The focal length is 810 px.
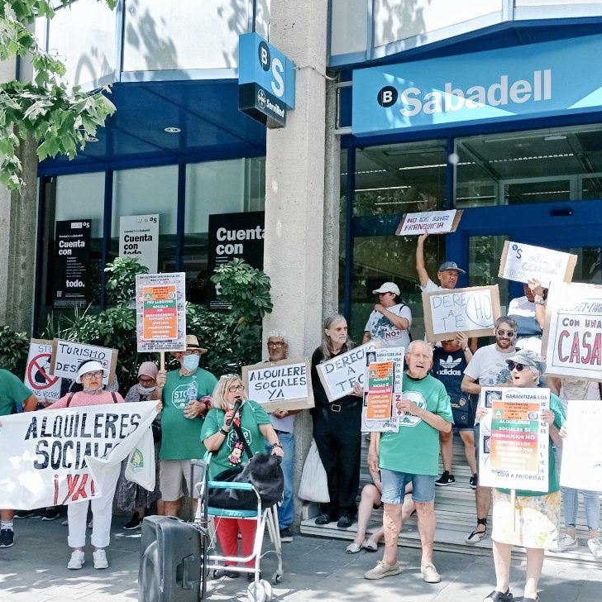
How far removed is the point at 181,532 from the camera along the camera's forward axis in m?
5.59

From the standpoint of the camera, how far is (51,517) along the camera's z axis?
893 cm

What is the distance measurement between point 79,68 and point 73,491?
583 cm

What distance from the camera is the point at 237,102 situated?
9.92 m

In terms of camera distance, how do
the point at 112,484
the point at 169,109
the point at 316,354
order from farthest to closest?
the point at 169,109 > the point at 316,354 > the point at 112,484

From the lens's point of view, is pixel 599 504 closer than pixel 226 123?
Yes

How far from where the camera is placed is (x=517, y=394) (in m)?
6.03

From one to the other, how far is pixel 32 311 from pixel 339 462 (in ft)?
20.7

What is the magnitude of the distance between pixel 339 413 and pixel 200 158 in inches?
224

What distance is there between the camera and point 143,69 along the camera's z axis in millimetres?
9563

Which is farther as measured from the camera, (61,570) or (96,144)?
(96,144)

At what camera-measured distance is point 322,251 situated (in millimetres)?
9636

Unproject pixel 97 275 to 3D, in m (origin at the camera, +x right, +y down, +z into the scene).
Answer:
(-3.25, -0.40, 12.74)

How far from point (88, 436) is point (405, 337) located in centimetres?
405

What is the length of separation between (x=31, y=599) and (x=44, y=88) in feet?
15.6

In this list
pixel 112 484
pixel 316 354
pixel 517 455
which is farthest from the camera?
pixel 316 354

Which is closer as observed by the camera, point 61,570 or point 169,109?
point 61,570

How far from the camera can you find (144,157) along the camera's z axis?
12.7 m

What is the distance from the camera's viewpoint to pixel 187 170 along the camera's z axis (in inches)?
492

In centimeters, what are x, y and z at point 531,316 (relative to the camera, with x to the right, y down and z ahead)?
(234, 16, 837)

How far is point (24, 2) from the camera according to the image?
7.91m

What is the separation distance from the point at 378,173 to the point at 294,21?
2.60m

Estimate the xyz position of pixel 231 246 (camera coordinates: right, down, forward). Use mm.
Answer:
(-1036, -814, 11915)
